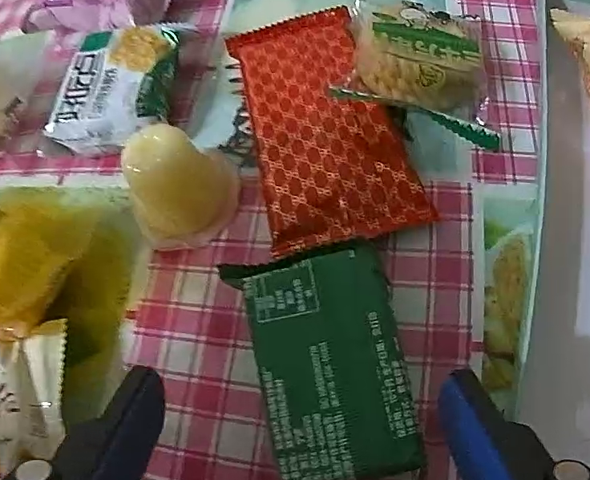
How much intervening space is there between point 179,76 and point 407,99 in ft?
0.39

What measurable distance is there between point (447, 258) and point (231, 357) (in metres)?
0.08

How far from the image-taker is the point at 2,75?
21.7 cm

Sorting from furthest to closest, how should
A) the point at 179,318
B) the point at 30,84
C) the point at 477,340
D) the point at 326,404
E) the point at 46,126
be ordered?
the point at 30,84, the point at 46,126, the point at 179,318, the point at 477,340, the point at 326,404

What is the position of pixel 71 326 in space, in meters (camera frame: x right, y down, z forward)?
(-0.090, 0.035, 0.183)

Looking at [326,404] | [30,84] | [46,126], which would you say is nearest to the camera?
[326,404]

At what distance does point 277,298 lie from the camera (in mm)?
147

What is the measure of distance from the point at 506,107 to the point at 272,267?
12.0cm

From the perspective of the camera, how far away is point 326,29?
0.21 meters

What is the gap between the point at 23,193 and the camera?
0.22 m

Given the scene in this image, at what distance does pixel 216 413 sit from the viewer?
0.16m

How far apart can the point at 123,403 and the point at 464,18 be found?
19.9cm

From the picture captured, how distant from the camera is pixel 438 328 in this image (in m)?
0.16

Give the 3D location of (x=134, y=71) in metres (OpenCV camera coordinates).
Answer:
(-0.072, -0.075, 0.203)

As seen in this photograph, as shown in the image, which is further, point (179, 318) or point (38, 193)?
point (38, 193)

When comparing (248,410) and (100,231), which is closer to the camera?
(248,410)

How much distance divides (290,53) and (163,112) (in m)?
0.06

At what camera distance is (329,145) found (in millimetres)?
184

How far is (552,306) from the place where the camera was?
0.15 metres

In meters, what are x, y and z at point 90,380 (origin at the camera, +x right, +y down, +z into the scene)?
(-0.078, 0.054, 0.172)

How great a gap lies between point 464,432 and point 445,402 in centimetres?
1.5

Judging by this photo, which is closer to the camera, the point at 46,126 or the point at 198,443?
the point at 198,443

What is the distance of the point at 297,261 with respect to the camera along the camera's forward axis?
6.09 inches
